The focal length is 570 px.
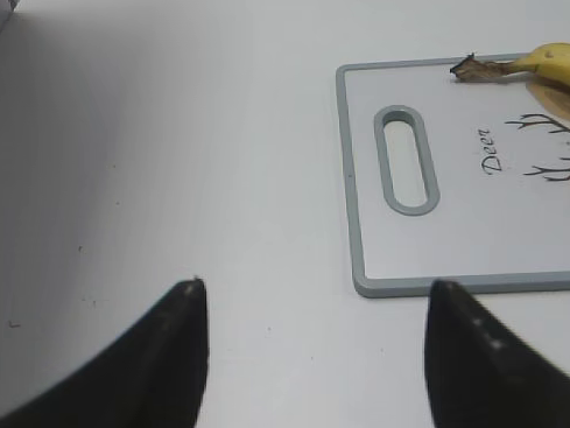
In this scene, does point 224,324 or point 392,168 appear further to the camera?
point 392,168

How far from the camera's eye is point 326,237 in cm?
40.5

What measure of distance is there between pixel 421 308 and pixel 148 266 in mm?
186

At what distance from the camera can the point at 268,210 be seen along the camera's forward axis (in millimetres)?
423

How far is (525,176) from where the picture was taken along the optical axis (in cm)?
41.8

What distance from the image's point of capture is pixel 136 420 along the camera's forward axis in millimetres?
81

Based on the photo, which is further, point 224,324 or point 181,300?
point 224,324

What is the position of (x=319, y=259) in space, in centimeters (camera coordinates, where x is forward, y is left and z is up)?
(39.5, -2.4, -3.1)

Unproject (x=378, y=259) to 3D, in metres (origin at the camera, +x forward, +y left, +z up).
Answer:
(0.387, -0.063, -0.031)

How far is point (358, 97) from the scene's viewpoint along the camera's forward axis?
0.481 metres

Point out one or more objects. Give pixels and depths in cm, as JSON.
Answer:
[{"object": "board", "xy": [395, 247], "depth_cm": 39.2}]

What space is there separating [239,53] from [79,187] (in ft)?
0.634

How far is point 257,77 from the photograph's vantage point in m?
0.511

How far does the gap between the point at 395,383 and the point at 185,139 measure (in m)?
0.252

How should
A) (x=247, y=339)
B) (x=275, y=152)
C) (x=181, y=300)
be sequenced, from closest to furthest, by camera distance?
(x=181, y=300)
(x=247, y=339)
(x=275, y=152)

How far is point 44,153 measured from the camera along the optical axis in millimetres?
474

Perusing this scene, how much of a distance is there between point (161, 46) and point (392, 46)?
0.724 feet

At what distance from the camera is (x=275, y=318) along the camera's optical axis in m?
0.372
